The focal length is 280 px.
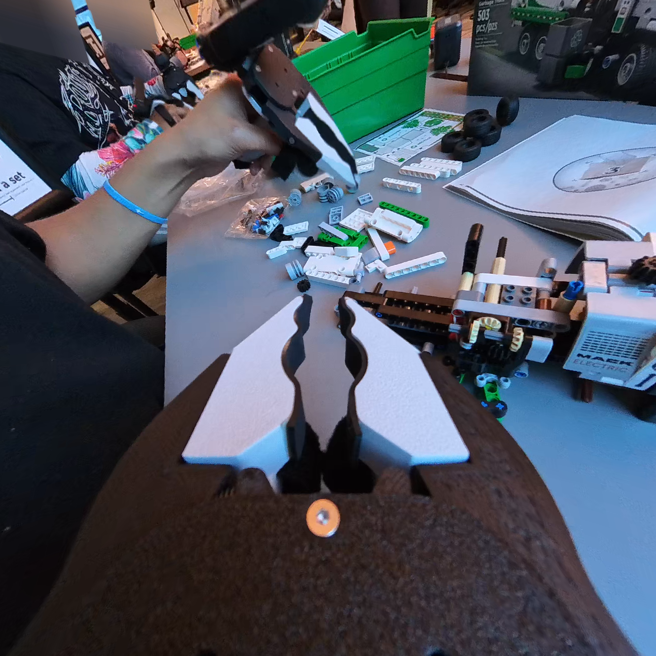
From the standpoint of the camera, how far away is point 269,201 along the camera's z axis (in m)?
0.389

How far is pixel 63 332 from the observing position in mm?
213

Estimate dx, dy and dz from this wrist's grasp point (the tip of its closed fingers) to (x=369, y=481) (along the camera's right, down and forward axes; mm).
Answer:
(25, 106, 10)

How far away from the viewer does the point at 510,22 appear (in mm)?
352

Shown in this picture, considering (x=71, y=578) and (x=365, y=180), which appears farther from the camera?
(x=365, y=180)

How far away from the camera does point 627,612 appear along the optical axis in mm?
111

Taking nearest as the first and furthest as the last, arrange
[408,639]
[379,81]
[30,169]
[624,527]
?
1. [408,639]
2. [624,527]
3. [379,81]
4. [30,169]

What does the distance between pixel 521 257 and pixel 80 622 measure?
290mm

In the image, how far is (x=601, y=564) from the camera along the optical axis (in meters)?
0.120

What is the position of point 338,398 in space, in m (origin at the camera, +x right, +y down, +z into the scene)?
(0.007, 0.051, 0.201)

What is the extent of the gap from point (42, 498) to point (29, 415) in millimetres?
49

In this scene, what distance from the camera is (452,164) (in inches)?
12.86

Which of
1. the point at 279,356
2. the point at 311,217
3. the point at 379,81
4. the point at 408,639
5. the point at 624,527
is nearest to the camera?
the point at 408,639

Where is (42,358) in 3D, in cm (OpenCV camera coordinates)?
(-19.8, 2.1, 19.1)

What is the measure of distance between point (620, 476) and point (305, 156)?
0.367 meters

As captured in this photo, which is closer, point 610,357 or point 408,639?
point 408,639

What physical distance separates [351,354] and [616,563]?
148mm

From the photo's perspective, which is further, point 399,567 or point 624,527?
point 624,527

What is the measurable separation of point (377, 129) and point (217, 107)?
28.9 cm

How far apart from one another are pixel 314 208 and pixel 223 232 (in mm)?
143

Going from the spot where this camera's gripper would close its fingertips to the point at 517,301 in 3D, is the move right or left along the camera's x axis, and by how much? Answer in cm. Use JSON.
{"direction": "right", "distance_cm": 10.5}

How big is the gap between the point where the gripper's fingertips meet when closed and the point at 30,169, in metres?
0.661

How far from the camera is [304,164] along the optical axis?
0.327 m

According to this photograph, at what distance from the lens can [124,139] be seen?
67.1cm

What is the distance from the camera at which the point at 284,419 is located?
7.2cm

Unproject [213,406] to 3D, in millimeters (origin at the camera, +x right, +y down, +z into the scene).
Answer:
(-32, 22, 76)

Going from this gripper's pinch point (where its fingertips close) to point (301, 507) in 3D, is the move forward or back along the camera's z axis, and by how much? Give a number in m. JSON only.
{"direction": "back", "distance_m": 0.101}
